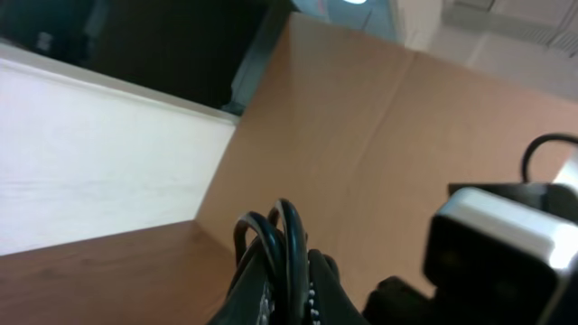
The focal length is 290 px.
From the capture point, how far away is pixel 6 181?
0.502m

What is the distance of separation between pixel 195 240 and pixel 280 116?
0.463m

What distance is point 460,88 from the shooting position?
713 millimetres

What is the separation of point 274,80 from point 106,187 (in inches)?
21.59

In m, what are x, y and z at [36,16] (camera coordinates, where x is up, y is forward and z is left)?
(0.262, 0.522, 0.457)

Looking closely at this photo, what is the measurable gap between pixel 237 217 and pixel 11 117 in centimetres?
61.0

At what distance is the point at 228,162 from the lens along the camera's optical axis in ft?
3.215

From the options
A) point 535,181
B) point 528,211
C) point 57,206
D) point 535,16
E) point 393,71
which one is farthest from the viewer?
point 535,16

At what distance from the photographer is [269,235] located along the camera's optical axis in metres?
0.086

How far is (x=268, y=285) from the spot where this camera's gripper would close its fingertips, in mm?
20

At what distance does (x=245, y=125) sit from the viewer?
0.959 m

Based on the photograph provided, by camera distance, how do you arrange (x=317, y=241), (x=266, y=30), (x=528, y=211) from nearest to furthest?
(x=528, y=211), (x=317, y=241), (x=266, y=30)

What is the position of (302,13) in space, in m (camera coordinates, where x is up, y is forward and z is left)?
(0.453, 0.890, -0.034)

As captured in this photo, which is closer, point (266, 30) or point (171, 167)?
point (171, 167)

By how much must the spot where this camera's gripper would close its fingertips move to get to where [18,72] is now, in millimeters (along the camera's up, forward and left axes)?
(173, 355, 421)

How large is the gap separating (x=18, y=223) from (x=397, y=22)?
6.816 ft

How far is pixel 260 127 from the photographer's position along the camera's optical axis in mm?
936

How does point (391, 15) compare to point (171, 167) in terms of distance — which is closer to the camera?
point (171, 167)

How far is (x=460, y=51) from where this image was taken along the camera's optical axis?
9.684 ft

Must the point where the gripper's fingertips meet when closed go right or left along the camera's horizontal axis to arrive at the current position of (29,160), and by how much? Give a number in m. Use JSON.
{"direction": "left", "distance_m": 0.464}

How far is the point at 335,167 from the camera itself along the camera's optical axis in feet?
2.714

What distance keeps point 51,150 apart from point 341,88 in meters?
0.683

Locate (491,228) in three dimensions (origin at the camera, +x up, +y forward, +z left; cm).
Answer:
(-2.4, 10.6, -7.3)

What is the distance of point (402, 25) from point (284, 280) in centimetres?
225.8

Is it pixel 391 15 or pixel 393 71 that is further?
pixel 391 15

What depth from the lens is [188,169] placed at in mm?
876

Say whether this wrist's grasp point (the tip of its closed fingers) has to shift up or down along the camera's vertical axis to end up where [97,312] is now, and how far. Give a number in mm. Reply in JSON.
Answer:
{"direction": "down", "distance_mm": 242}
